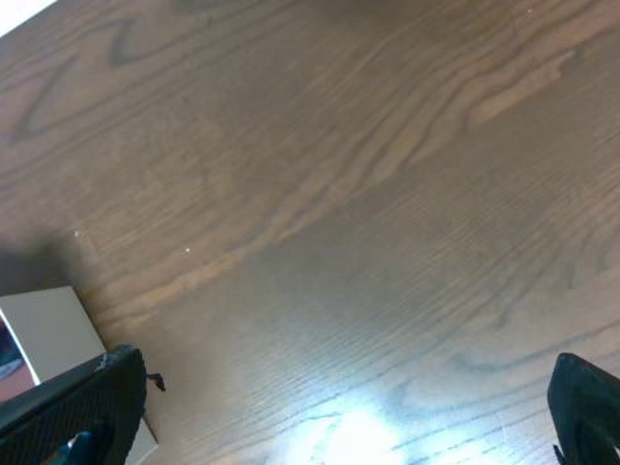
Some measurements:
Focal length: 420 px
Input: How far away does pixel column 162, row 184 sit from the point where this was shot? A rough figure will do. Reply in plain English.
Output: Pixel column 162, row 184 sits about 18 inches away.
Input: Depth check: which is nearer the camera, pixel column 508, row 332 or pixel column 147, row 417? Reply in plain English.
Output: Pixel column 508, row 332 is nearer the lens.
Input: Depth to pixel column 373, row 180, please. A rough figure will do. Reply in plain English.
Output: Pixel column 373, row 180 sits about 16 inches away.
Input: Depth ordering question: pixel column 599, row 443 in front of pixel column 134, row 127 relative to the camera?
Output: yes
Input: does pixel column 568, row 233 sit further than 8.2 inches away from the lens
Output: yes
